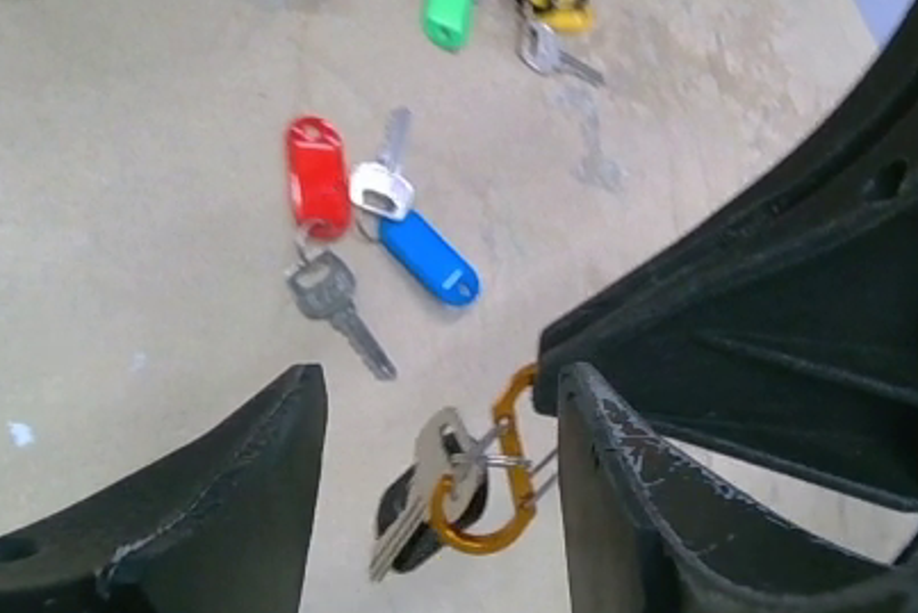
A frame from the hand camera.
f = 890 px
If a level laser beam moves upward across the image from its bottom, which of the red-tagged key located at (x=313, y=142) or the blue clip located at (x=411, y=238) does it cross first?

The blue clip

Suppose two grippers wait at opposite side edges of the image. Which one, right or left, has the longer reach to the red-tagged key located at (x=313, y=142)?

Right

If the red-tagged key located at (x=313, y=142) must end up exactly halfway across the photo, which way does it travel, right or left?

Right

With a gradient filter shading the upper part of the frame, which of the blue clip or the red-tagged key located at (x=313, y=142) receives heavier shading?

The red-tagged key

